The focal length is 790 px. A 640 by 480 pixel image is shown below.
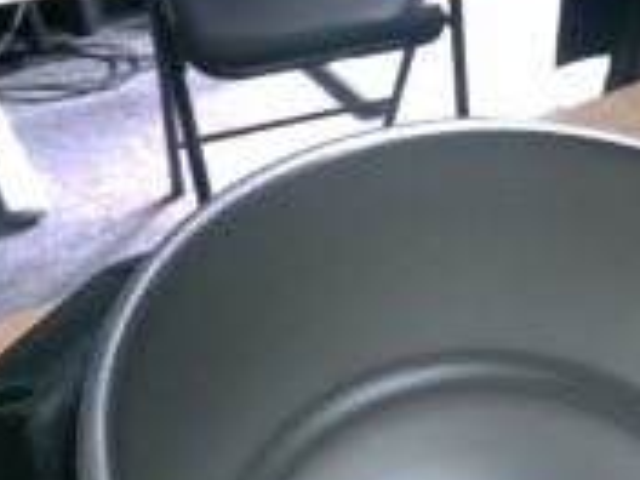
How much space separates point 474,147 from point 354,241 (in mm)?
16

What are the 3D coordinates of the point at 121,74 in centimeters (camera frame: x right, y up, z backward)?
(-45.2, 38.7, -197.1)

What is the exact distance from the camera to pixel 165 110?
1297 mm

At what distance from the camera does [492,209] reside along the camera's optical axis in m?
0.08

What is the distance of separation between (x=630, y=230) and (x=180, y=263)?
0.05 meters

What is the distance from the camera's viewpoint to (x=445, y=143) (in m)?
0.08

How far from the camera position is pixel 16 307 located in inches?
53.42

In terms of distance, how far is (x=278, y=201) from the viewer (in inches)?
3.01

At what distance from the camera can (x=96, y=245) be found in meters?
1.47

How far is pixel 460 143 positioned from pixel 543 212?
12mm

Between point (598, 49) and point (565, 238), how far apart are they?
1.58 meters

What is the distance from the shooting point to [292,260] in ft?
0.26

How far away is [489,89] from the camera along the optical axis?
1.81m

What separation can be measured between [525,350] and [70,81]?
198.9 cm

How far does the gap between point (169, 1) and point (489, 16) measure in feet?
3.96

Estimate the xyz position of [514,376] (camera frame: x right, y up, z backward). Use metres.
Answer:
(0.023, -0.016, -0.092)

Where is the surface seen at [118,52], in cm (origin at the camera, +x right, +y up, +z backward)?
(-47.9, 45.6, -205.5)

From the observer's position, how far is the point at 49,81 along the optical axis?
1.96 m
